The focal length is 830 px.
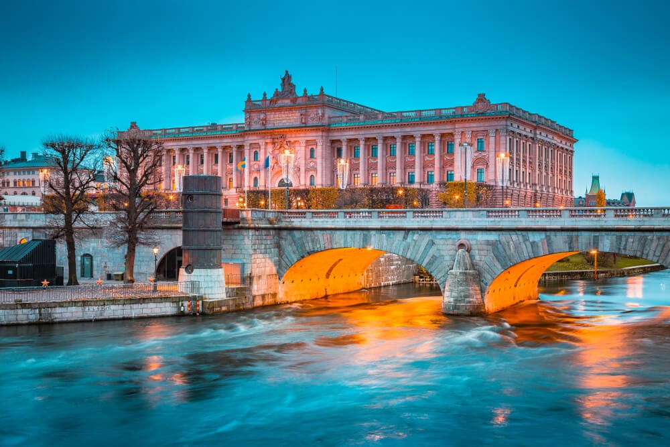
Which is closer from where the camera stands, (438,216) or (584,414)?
(584,414)

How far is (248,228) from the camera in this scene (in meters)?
53.4

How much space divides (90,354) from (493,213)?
79.3ft

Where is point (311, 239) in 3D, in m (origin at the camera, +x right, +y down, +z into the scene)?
(-1.57, 1.06, 54.66)

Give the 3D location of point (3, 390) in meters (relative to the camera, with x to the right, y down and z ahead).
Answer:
(-13.04, 6.57, 32.50)

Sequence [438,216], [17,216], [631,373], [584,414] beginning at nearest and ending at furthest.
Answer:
[584,414] → [631,373] → [438,216] → [17,216]

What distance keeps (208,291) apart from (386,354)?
48.3 feet

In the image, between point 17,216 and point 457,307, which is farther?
point 17,216

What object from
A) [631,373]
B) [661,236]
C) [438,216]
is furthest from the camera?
[438,216]

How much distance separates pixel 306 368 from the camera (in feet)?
121

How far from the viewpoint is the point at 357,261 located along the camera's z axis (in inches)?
2557

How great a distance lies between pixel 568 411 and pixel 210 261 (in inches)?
1013

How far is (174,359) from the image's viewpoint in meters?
38.3

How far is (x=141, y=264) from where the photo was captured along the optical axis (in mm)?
58656

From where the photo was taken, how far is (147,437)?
2752 cm

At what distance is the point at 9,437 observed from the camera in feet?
90.0

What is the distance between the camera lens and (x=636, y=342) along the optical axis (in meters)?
41.9

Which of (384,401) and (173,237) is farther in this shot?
(173,237)

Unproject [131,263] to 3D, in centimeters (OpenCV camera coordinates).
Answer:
(-1340, 261, 5444)

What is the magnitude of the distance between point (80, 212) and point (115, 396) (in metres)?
25.9

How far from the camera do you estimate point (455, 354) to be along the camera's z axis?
39125 mm

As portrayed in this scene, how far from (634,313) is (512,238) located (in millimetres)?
12063

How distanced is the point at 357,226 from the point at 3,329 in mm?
21491
